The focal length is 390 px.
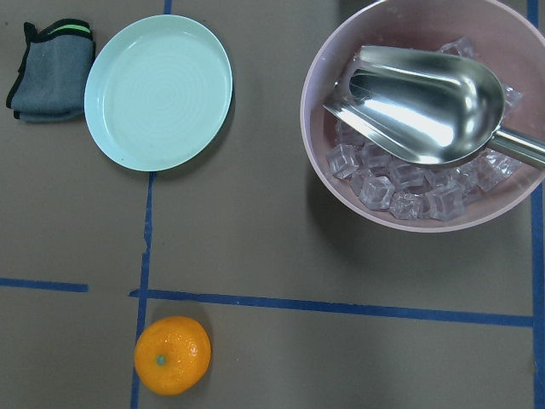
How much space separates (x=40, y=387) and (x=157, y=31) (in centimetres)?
44.9

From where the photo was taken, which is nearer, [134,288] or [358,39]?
[358,39]

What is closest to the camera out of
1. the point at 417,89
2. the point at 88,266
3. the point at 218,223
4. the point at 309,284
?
the point at 417,89

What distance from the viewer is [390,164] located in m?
0.360

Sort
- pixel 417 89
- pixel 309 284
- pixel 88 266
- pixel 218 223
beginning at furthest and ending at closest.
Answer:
pixel 88 266
pixel 218 223
pixel 309 284
pixel 417 89

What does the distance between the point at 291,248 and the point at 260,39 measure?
0.797 ft

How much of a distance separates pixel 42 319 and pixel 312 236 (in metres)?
0.345

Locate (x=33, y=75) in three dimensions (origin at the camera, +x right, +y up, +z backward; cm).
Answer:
(-30.9, 16.5, -50.5)

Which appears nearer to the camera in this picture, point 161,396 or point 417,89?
point 417,89

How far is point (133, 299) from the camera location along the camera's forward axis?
0.454 metres

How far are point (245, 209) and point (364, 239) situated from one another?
13.2 centimetres

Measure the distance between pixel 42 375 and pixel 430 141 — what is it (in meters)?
0.500

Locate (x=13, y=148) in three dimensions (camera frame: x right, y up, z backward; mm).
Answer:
(-341, 71, -514)

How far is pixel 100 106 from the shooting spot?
48.4 centimetres

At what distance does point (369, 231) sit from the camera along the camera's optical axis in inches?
16.00

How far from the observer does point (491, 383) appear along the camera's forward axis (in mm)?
366

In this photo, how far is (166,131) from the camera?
46.6 cm

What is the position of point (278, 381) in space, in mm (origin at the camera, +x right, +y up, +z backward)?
(6, -185, -408)

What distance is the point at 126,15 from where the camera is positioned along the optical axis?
1.640 feet

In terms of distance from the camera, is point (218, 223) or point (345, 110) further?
point (218, 223)

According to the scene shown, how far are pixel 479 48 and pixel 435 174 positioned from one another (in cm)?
12.1

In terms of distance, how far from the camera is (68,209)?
486mm

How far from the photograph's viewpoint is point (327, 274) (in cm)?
41.0
